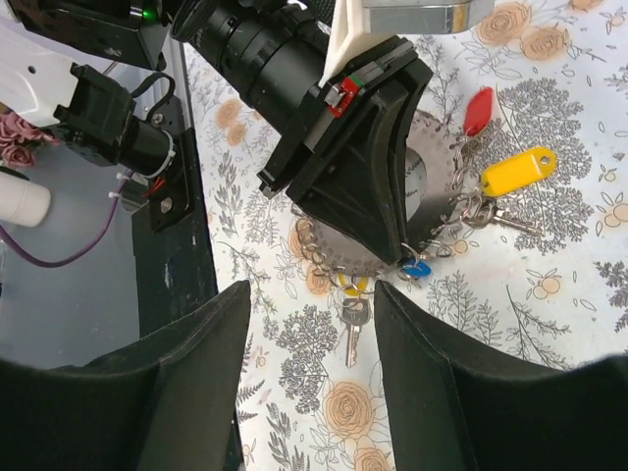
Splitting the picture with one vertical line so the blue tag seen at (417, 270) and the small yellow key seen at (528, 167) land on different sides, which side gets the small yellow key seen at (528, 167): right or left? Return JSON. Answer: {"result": "right"}
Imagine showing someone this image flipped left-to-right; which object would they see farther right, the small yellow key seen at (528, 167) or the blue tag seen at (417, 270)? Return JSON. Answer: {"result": "the blue tag"}
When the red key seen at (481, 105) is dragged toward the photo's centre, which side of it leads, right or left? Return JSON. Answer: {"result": "left"}
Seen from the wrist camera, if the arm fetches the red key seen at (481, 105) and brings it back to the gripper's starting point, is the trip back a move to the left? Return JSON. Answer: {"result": "yes"}
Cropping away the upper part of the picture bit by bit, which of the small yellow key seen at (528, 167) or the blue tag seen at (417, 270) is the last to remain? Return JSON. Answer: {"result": "the blue tag"}
